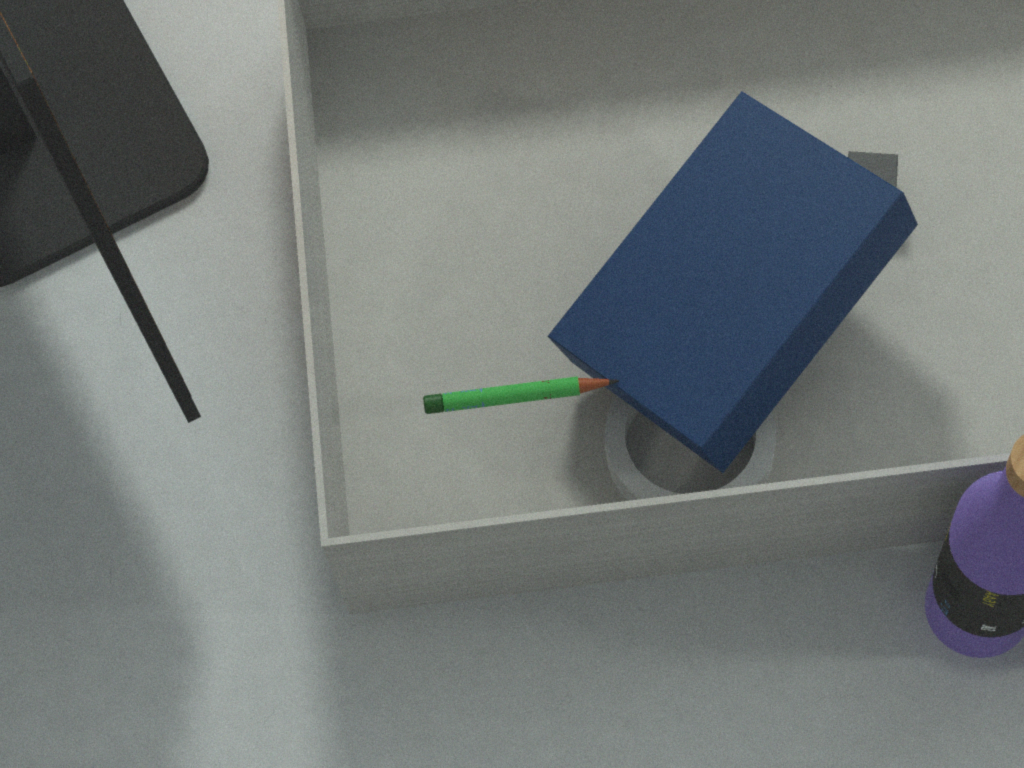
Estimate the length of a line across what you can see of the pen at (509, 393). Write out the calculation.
Real span ≈ 10.9 cm
Edges: (424, 405), (618, 380)
Apparent span = √((618 − 424)² + (405 − 380)²) = 196 px
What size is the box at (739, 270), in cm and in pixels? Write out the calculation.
Real span ≈ 18.4 cm
Edges: (633, 406), (834, 150)
Apparent span = √((834 − 633)² + (406 − 150)²) = 325 px
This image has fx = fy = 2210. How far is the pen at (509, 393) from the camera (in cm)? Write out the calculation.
Distance from the camera = focal length × real span / apparent span = 2210 × 10.9 / 196 = 122.9 cm
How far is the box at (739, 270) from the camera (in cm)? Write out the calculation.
Distance from the camera = focal length × real span / apparent span = 2210 × 18.4 / 325 = 125.1 cm
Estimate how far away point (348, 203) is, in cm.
138.1
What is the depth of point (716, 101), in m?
1.394
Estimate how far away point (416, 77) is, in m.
1.414
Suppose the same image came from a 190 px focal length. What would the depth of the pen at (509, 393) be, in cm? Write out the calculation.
Distance from the camera = focal length × real span / apparent span = 190 × 10.9 / 196 = 10.6 cm
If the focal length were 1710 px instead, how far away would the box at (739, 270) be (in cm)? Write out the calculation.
Distance from the camera = focal length × real span / apparent span = 1710 × 18.4 / 325 = 96.8 cm
